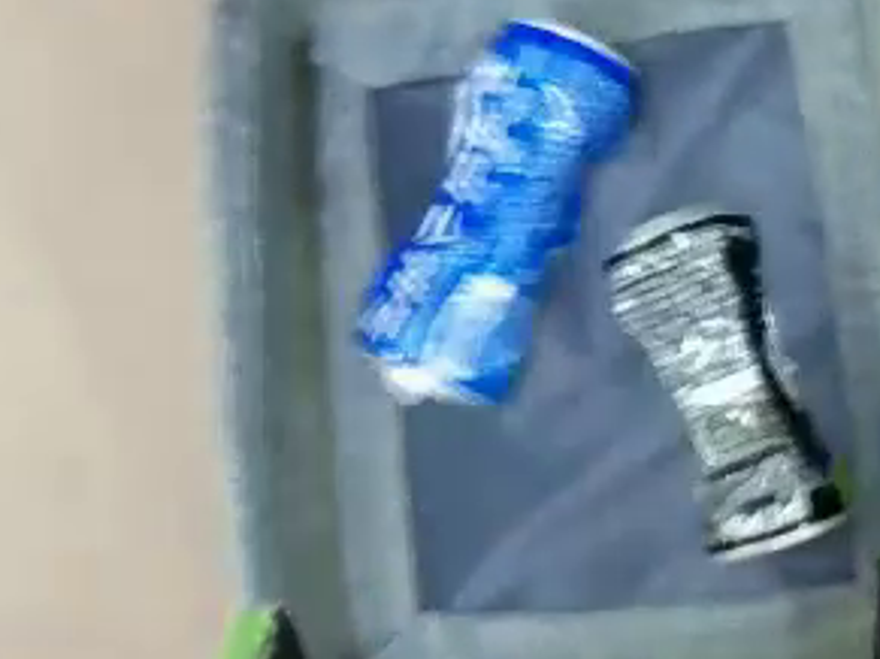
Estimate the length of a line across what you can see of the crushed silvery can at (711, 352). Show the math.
True span: about 11.0 cm
Opposite edges: (666, 217), (779, 552)
Span in the image = sqrt((779 - 666)^2 + (552 - 217)^2) = 354 px
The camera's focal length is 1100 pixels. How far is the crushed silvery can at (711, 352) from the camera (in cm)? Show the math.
Distance = focal length * true span / span in the image = 1100 * 11.0 / 354 = 34.2 cm
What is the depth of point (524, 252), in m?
0.36
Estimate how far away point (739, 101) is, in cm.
38.6
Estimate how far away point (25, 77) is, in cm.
47.3
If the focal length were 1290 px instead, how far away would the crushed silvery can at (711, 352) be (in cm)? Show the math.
Distance = focal length * true span / span in the image = 1290 * 11.0 / 354 = 40.1 cm
